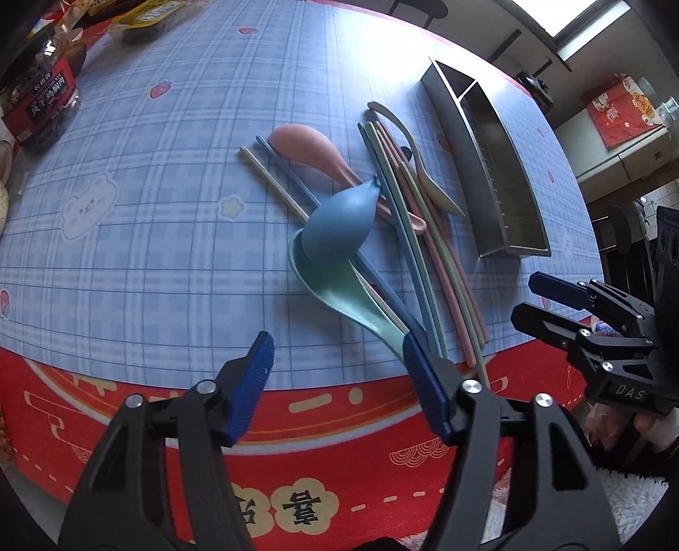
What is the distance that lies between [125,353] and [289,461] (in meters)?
0.14

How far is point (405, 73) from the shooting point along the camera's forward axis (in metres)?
0.28

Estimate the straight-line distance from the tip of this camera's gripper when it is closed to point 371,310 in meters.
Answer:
0.05

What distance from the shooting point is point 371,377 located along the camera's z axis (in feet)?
0.57

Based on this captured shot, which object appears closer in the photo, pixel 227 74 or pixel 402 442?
pixel 402 442

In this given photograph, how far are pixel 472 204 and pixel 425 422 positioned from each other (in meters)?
0.21

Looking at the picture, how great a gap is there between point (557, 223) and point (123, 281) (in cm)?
54.6

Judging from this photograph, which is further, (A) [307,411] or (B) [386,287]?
(B) [386,287]

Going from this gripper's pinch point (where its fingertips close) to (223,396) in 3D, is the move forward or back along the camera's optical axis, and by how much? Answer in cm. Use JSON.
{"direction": "back", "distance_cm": 5.9}

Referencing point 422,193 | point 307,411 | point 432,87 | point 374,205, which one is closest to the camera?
point 307,411

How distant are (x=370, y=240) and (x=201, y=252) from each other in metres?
0.12

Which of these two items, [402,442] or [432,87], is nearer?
[402,442]

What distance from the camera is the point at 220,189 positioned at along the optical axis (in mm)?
171

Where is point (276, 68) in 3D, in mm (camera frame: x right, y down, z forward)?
(-69, -221, 214)

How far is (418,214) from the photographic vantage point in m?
0.20

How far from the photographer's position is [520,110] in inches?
15.56

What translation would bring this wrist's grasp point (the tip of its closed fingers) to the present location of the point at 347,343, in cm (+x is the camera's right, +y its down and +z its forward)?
(0.6, 1.4, 4.4)

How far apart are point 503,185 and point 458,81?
17.5 centimetres

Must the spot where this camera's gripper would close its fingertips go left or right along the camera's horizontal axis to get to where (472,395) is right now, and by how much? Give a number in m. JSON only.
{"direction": "right", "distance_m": 0.042}

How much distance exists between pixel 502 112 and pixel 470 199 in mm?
301

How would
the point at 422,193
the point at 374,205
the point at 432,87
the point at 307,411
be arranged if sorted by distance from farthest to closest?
1. the point at 432,87
2. the point at 422,193
3. the point at 374,205
4. the point at 307,411

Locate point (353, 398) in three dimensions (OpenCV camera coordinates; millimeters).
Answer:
(10, 88, 167)

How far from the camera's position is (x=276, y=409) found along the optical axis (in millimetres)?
151

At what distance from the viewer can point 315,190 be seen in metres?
0.19

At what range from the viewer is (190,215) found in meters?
0.16

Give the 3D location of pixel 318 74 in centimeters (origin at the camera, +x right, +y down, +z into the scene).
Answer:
(-2.3, -21.8, 22.8)

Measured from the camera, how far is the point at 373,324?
6.60 inches
